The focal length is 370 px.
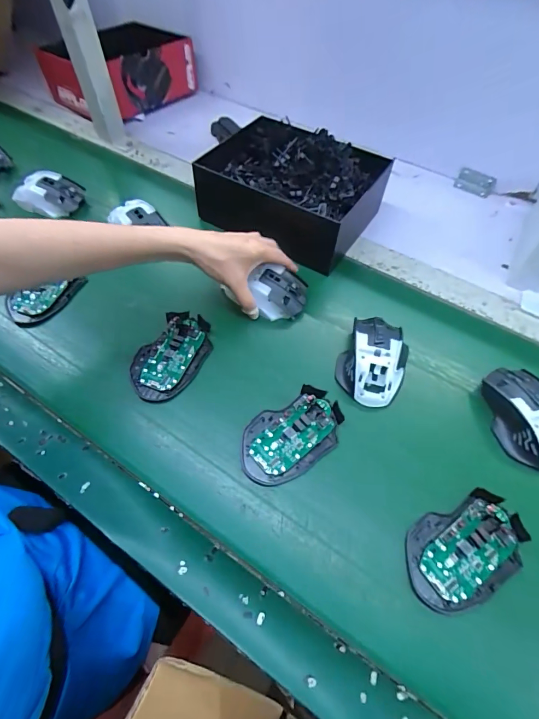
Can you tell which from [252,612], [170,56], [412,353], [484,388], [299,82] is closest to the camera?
[252,612]

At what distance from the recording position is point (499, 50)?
2.290 ft

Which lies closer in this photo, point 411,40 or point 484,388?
point 484,388

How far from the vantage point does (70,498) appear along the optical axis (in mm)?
355

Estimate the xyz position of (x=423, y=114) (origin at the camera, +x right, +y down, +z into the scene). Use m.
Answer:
(0.386, -0.613, 0.929)

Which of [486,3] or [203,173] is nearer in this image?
[203,173]

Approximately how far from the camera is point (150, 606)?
1.410 feet

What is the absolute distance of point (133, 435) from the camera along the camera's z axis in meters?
0.449

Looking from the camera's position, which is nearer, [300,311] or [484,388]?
[484,388]

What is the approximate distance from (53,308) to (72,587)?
0.322 metres

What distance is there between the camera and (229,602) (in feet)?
1.019

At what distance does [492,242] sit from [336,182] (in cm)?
27.5

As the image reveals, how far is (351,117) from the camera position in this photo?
1.084 m

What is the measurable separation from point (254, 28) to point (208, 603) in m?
1.217

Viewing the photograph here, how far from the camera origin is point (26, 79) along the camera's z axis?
2.930ft

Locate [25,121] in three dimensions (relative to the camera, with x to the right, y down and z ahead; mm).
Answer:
(-522, -508, 794)

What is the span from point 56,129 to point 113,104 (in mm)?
155

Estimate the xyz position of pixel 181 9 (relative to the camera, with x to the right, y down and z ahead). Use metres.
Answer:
(-0.230, -0.918, 0.975)

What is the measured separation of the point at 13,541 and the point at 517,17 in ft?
3.276

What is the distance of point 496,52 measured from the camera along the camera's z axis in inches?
27.94

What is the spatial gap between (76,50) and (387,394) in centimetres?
74.5

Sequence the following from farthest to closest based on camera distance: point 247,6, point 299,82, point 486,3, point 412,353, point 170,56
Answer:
point 299,82 → point 247,6 → point 170,56 → point 486,3 → point 412,353

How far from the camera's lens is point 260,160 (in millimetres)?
585
